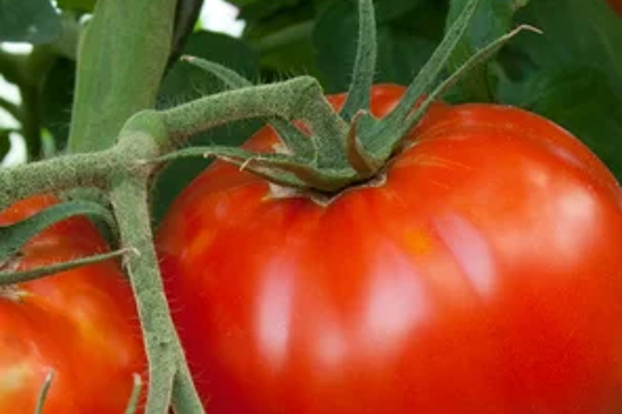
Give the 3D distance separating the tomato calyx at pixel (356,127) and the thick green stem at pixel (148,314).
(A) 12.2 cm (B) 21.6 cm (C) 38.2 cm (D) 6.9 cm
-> D
